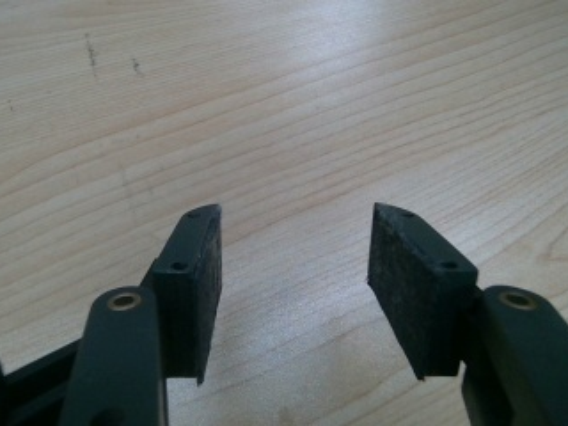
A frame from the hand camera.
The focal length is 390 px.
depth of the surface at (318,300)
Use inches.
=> 5.4 in
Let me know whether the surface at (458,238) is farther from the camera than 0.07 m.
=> Yes
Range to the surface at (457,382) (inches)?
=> 4.9 in
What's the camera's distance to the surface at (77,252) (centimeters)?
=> 14.1 cm
